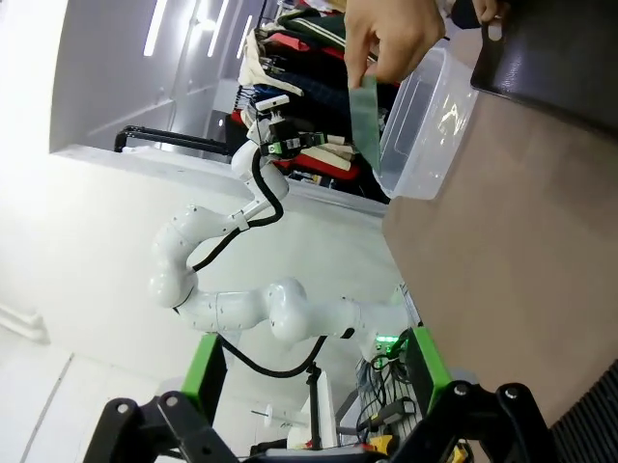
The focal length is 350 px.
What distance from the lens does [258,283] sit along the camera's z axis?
2.185m

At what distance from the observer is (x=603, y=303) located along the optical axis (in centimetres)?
26.5

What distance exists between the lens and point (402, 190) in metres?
0.669

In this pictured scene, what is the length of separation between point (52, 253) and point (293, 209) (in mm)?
1783

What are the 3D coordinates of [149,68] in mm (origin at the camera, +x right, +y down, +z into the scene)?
(-1546, -1650, 2823)

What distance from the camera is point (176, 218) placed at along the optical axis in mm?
874

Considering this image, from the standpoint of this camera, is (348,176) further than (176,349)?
No

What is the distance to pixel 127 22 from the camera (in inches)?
80.50

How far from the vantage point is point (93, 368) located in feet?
8.330

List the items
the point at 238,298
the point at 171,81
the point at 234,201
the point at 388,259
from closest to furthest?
1. the point at 238,298
2. the point at 234,201
3. the point at 388,259
4. the point at 171,81

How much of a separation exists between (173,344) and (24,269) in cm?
139.0

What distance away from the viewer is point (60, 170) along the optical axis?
68.84 inches

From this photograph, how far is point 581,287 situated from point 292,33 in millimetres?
1714

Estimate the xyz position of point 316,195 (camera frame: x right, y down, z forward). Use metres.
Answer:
(0.041, -0.290, 2.231)

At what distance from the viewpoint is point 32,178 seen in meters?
1.752

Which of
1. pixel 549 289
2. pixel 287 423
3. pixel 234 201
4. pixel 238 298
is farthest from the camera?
pixel 234 201

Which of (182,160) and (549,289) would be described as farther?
(182,160)

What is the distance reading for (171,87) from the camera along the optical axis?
11.850ft

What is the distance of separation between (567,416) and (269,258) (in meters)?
1.913

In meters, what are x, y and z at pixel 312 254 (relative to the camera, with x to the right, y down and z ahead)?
(0.015, 0.083, 2.094)

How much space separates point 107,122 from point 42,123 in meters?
0.823

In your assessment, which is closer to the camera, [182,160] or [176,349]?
[182,160]

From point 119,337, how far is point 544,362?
2.856 metres
